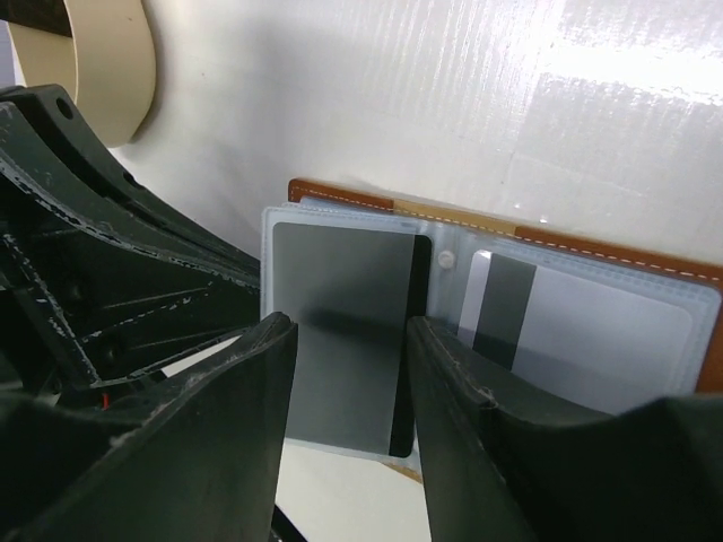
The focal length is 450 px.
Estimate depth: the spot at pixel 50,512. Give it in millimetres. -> 37 mm
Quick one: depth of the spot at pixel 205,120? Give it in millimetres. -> 218 mm
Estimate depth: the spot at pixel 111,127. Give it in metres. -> 0.244 m
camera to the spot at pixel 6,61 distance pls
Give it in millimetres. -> 370 mm
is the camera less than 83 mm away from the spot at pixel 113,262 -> no
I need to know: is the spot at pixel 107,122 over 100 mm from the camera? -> yes
